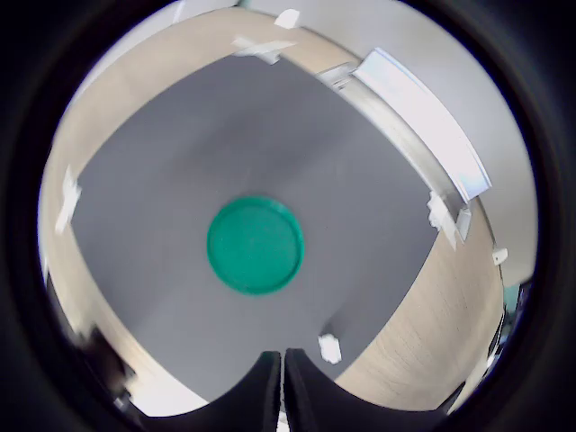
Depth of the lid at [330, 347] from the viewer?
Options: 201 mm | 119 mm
201 mm

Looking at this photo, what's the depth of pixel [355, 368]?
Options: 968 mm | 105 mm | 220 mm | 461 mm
220 mm

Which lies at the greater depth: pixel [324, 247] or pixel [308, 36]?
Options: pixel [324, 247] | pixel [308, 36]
pixel [308, 36]

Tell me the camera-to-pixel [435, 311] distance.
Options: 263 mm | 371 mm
263 mm

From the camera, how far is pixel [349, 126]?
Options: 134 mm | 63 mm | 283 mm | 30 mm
283 mm

